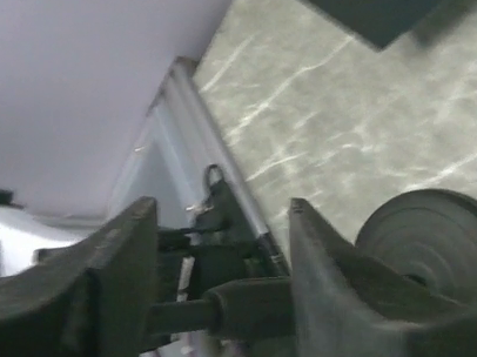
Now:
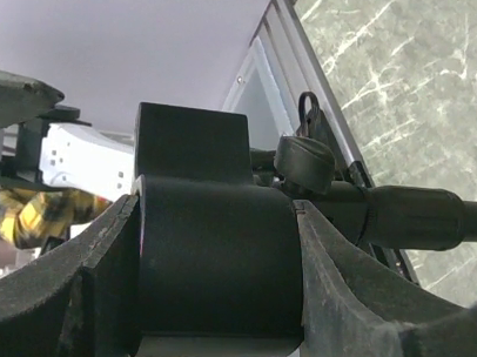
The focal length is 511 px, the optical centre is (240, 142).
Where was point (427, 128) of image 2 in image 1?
[334, 200]
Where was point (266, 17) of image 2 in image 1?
[164, 87]
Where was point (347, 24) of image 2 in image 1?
[248, 97]
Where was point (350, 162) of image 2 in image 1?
[258, 235]
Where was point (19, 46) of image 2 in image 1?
out of view
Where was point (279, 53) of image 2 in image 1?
[180, 124]
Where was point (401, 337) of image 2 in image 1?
on the gripper
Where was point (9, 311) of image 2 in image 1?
on the gripper
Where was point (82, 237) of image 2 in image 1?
on the gripper
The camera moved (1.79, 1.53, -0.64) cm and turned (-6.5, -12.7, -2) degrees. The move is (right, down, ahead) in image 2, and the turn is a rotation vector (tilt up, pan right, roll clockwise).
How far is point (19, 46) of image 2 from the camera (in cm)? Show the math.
In image 1: out of view, so can't triangulate
Depth ≈ 63.6 cm
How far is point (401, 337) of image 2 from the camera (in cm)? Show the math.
In image 1: it moves with the camera, so can't triangulate
Depth ≈ 4.8 cm
